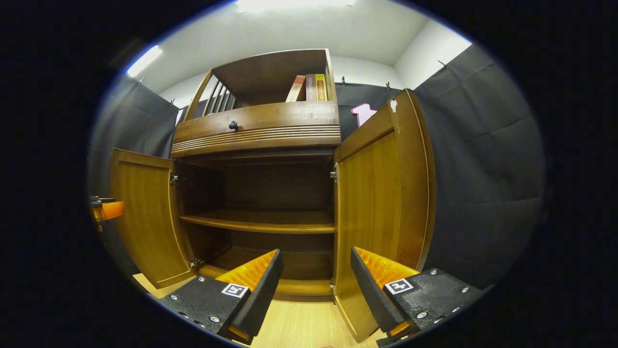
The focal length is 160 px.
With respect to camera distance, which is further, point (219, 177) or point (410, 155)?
point (219, 177)

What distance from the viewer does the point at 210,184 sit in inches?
25.76

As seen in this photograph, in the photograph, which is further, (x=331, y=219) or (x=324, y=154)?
(x=331, y=219)

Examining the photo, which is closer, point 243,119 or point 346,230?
point 346,230

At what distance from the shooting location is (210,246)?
0.60m

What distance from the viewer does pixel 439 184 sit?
0.73m

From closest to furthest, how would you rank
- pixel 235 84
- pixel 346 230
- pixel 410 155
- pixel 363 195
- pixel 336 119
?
pixel 410 155
pixel 363 195
pixel 346 230
pixel 336 119
pixel 235 84

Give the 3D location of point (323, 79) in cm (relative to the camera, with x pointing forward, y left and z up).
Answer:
(59.6, -6.3, 52.6)

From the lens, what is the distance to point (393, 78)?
5.123 ft

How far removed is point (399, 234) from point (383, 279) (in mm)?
68

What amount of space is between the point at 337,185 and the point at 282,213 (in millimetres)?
345

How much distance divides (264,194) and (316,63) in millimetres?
835

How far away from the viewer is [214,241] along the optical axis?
65.0cm

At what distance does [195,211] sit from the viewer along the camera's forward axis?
0.52 m

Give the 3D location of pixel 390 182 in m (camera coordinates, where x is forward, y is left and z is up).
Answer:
(0.154, -0.088, -0.006)

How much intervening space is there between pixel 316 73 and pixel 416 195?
86.5 cm

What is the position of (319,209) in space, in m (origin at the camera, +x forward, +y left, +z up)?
(0.751, -0.044, -0.179)

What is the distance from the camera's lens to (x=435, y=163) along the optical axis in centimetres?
77.1

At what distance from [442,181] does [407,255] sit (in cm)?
94.5

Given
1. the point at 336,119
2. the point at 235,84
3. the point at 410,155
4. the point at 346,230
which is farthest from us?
the point at 235,84

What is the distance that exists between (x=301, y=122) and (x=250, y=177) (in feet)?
1.78

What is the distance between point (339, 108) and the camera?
40.29 inches

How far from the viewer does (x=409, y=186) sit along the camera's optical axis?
0.12 m
